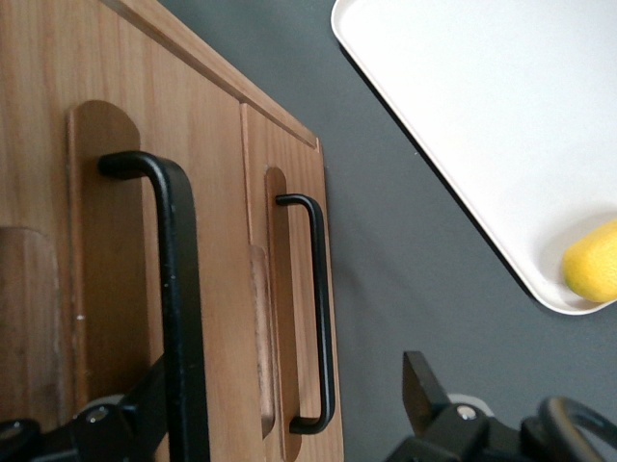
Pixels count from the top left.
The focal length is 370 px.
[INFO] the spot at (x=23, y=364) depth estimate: 0.106 m
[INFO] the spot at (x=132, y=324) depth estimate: 0.136 m
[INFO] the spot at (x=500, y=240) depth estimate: 0.334 m
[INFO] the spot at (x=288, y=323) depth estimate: 0.271 m
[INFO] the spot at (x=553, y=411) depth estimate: 0.092 m
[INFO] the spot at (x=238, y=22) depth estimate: 0.434 m
